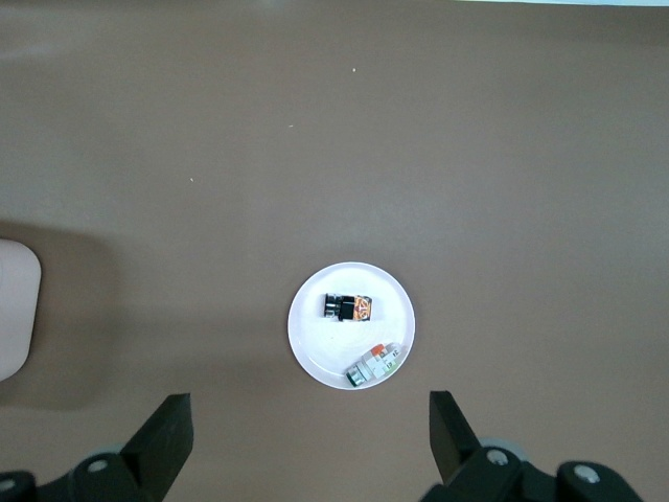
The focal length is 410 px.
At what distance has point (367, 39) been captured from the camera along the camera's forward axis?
0.612 metres

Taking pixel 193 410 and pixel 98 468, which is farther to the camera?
pixel 193 410

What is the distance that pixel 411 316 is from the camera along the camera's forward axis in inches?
23.31

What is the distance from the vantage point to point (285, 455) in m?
0.591

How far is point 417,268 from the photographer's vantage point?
0.607m

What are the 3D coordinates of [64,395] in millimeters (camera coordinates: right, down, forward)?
(-393, 206, 577)

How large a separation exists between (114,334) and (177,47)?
43.3 centimetres

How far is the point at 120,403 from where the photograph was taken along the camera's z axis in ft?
1.906

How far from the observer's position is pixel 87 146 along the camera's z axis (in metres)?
0.588

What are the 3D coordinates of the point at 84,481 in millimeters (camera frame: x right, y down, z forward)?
(-61, 56, 97)

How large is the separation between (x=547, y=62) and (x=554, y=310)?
0.385 metres

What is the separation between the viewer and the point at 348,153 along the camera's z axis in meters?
0.607

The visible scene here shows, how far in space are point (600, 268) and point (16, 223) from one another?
0.876 meters

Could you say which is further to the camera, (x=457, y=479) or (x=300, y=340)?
(x=300, y=340)

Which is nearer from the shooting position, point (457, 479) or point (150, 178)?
point (457, 479)

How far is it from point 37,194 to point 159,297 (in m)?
0.233

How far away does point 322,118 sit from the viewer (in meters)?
0.606
